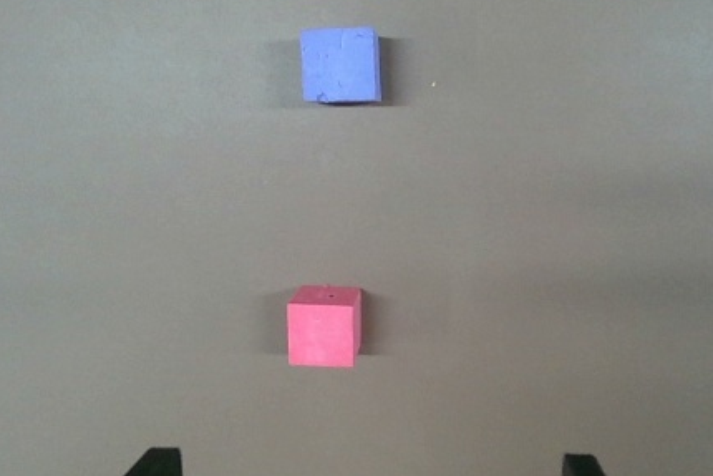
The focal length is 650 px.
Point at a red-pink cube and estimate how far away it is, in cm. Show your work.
Location: (320, 310)
Edges: (324, 286), (324, 365)
Apparent size = 365 - 286 = 79 px
Real size ≈ 7.6 cm
Depth = focal length × real size / apparent size = 650 × 7.6 / 79 = 62.5 cm
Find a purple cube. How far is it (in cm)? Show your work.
Location: (339, 57)
Edges: (303, 67), (379, 64)
Apparent size = √((379 - 303)² + (67 - 64)²) = 76 px
Real size ≈ 6.4 cm
Depth = focal length × real size / apparent size = 650 × 6.4 / 76 = 54.7 cm
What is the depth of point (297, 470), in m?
0.674
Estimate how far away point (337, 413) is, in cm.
66.0
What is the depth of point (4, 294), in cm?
64.8
